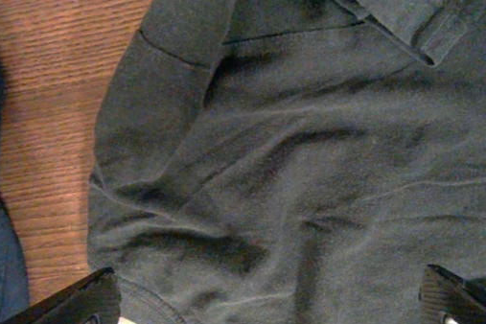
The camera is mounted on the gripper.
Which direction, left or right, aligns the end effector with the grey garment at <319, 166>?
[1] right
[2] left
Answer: [1] right
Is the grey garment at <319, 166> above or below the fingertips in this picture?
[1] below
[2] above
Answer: [2] above
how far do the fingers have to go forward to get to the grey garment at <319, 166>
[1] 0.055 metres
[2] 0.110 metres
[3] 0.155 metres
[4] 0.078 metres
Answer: [4] 0.078 metres
